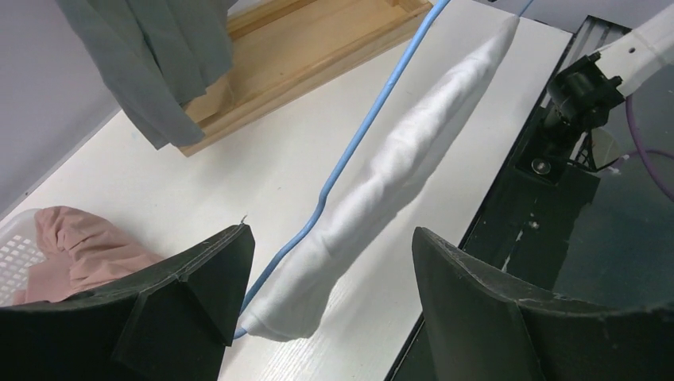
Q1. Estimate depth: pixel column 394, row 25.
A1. 26.3 inches

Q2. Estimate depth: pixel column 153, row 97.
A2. 15.0 inches

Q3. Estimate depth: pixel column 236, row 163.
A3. 24.6 inches

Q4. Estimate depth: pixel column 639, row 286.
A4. 19.2 inches

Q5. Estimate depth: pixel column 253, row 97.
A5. 24.4 inches

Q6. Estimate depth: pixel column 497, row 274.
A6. 3.6 inches

